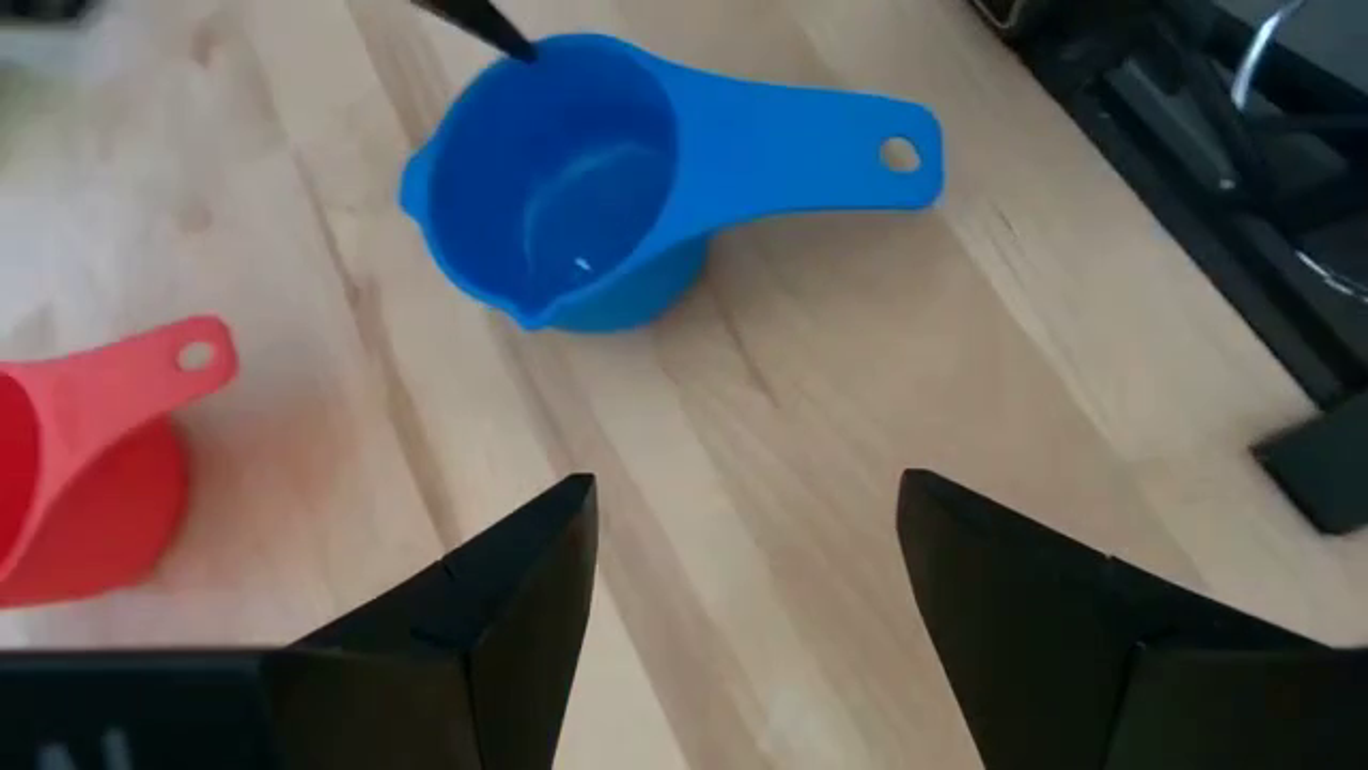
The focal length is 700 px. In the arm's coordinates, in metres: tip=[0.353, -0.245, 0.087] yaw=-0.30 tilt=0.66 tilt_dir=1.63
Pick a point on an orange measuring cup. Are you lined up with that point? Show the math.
Orange measuring cup: pixel (92, 452)
Going straight down, the gripper lands at: (813, 540)
Gap right in the image: about -0.210 m
Gap up in the image: about 0.026 m
Image right, in the arm's axes = (cos(yaw), sin(yaw)) = (cos(-0.30), sin(-0.30)) = (0.955, -0.296)
Image up, in the arm's axes = (-sin(yaw), cos(yaw)) = (0.296, 0.955)
Move = gap right * image right + gap up * image up = -0.210 * (0.955, -0.296) + 0.026 * (0.296, 0.955) = (-0.193, 0.087) m
New position = tip + move = (0.353, -0.245) + (-0.193, 0.087) = (0.160, -0.158) m
Length of the move = sqrt((-0.193)^2 + 0.087^2) = 0.212 m
Lined up (within 0.02 m)? 0.212 >= 0.02, so no
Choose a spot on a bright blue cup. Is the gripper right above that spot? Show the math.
Bright blue cup: pixel (605, 150)
Going straight down, the gripper lands at: (813, 540)
Gap right in the image: about -0.061 m
Gap up in the image: about 0.127 m
Image right, in the arm's axes = (cos(yaw), sin(yaw)) = (cos(-0.30), sin(-0.30)) = (0.955, -0.296)
Image up, in the arm's axes = (-sin(yaw), cos(yaw)) = (0.296, 0.955)
Move = gap right * image right + gap up * image up = -0.061 * (0.955, -0.296) + 0.127 * (0.296, 0.955) = (-0.021, 0.139) m
New position = tip + move = (0.353, -0.245) + (-0.021, 0.139) = (0.332, -0.106) m
Length of the move = sqrt((-0.021)^2 + 0.139^2) = 0.141 m
Lined up (within 0.02 m)? 0.141 >= 0.02, so no
